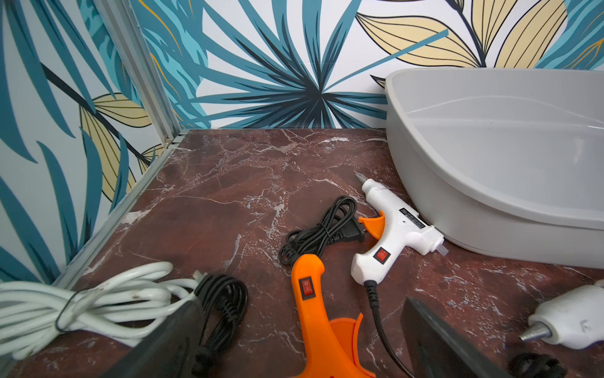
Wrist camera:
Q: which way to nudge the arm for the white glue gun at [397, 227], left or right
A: Right.
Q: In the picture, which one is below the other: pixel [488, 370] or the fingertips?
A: Pixel [488, 370].
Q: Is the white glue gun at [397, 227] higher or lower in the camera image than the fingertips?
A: Higher.
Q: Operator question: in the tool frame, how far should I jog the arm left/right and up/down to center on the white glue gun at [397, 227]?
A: Right by 100 mm, down by 46 mm.
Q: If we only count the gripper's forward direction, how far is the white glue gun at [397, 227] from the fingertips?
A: 116 mm.
